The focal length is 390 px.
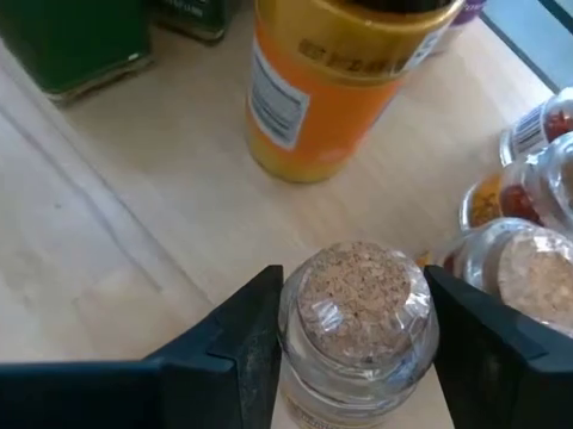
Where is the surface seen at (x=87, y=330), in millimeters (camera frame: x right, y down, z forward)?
(-85, 50, 173)

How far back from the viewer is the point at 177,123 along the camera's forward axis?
204 mm

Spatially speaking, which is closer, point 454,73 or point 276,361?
point 276,361

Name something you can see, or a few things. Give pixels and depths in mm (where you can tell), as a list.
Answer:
- dark green jar (73, 43): 157 mm
- white label (278, 106)
- cork stopper (359, 303): 84 mm

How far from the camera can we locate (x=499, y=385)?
63 mm

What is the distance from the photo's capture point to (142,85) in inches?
8.15

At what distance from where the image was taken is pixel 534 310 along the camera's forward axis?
5.26 inches

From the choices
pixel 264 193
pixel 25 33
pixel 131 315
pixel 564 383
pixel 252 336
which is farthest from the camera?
pixel 264 193

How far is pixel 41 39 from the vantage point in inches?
5.85

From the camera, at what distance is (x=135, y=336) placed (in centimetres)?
17.5

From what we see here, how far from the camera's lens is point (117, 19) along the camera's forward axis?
0.517 ft

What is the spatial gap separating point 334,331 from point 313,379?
1.3 centimetres

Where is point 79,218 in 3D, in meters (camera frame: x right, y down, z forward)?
(-0.095, 0.002, 0.185)

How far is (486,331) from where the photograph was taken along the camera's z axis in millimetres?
67

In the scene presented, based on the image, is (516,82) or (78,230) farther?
(516,82)
